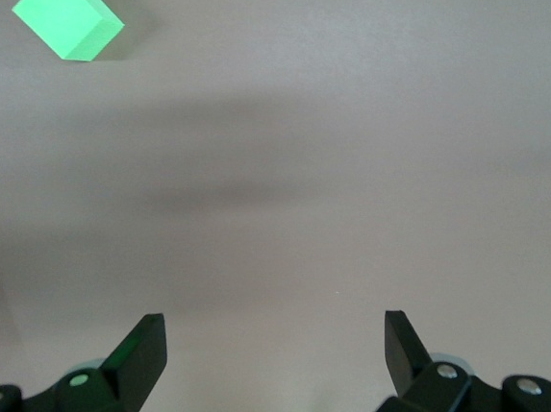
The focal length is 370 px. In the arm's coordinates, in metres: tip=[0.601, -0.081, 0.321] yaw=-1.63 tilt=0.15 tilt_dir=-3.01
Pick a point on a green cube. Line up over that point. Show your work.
Green cube: at (62, 9)
Going straight down, the gripper lands at: (281, 162)
Error right in the image ~ -0.211 m
Error up in the image ~ 0.174 m
Image right, in the arm's axes = (cos(yaw), sin(yaw)) = (cos(-1.63), sin(-1.63)) = (-0.059, -0.998)
Image up, in the arm's axes = (-sin(yaw), cos(yaw)) = (0.998, -0.059)
Move = error right * image right + error up * image up = -0.211 * (-0.059, -0.998) + 0.174 * (0.998, -0.059) = (0.186, 0.200) m
Goal = tip + move = (0.601, -0.081) + (0.186, 0.200) = (0.787, 0.119) m
Distance to move = sqrt(0.186**2 + 0.200**2) = 0.273 m
Lined up to begin with (within 0.02 m)? 0.273 >= 0.02, so no
